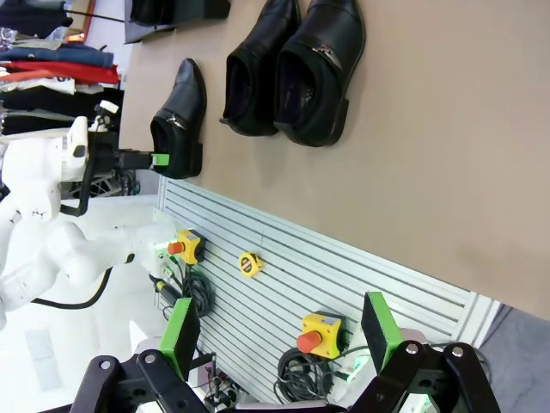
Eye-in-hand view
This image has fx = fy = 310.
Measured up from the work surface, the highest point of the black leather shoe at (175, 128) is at 8.9 cm.
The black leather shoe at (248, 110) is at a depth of 44.2 cm.
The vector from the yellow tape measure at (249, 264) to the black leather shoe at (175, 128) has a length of 37.0 cm.
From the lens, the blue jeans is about 138.5 cm away.
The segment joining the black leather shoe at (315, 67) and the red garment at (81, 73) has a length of 170.2 cm.
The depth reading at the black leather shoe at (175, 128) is 59.0 cm.
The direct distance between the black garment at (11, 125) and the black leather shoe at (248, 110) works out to 175.2 cm.
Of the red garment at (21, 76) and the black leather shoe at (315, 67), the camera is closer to the black leather shoe.
